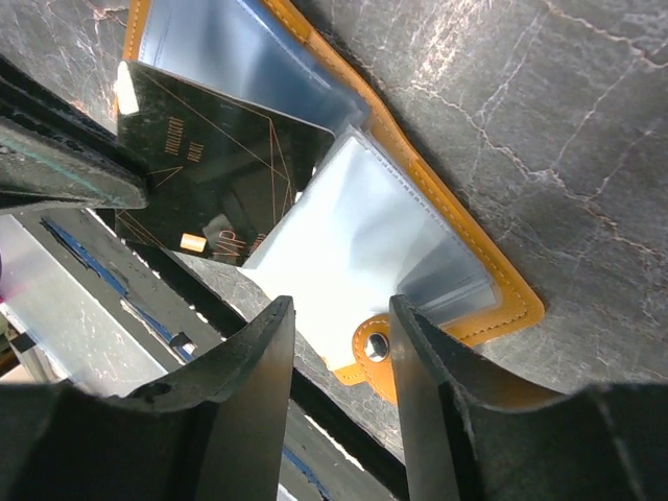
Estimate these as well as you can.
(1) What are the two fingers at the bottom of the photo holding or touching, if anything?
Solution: They are at the edge of the clear holder with orange trim, on either side of its snap tab.
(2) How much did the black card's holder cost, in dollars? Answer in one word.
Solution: Unknown
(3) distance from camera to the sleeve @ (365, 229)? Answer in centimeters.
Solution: Roughly 13.9 centimetres
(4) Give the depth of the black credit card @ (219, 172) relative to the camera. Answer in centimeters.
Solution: Roughly 13.9 centimetres
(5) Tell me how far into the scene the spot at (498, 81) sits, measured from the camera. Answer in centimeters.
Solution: Roughly 10.2 centimetres
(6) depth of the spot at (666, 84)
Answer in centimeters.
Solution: Roughly 8.4 centimetres
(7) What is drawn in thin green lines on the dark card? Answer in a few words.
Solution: The lines are gold or orange, not green.
